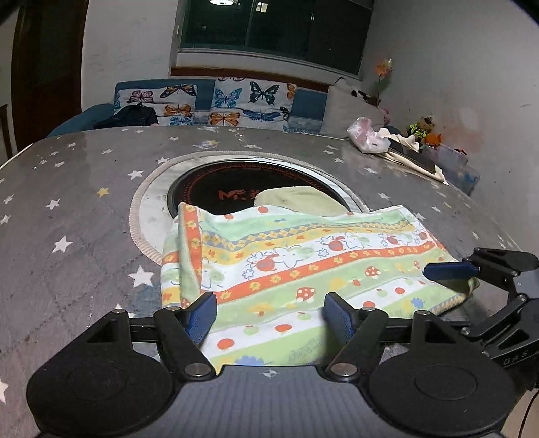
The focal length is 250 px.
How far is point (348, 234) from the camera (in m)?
0.232
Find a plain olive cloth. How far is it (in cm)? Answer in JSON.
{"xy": [306, 199], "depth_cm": 30.7}
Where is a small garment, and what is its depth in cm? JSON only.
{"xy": [133, 114], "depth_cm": 120.8}
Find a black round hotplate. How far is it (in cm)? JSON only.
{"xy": [221, 187], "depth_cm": 33.0}
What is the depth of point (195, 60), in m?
1.933
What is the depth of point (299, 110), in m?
1.845
